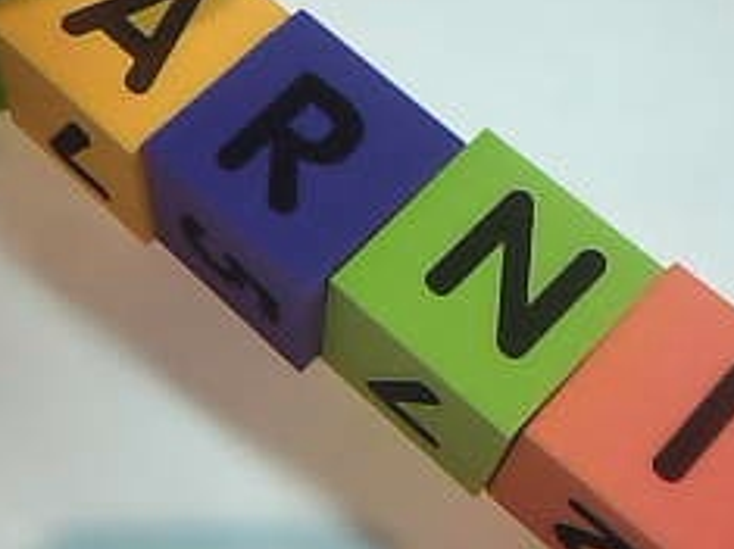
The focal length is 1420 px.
1. If detections are sorted by top-left-origin y in descending order, which comes first, the yellow block at [132, 17] or the blue block at [301, 151]?
the blue block
2. Would the blue block at [301, 151] have to move leftward in the image to sit directly above or below the yellow block at [132, 17]?
yes
3. If a vertical crop line were drawn between the blue block at [301, 151] and the yellow block at [132, 17], which side, right or left, should you keep to retain the blue block at [301, 151]?
right
